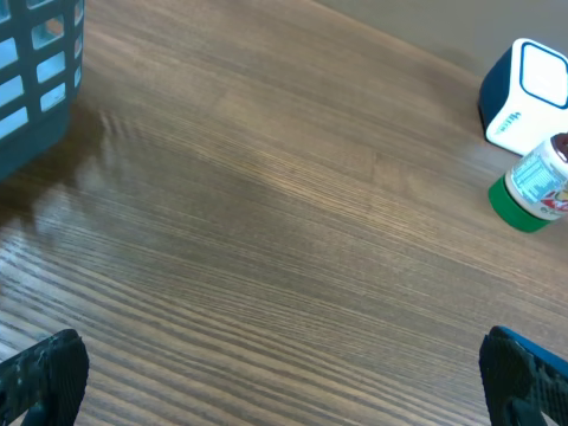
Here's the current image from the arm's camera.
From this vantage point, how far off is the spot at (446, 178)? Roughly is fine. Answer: 405 mm
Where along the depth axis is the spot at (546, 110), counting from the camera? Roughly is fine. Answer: 440 mm
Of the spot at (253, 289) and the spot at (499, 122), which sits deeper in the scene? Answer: The spot at (499, 122)
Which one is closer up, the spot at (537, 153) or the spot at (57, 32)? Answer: The spot at (57, 32)
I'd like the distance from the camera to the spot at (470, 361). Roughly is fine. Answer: 282 mm
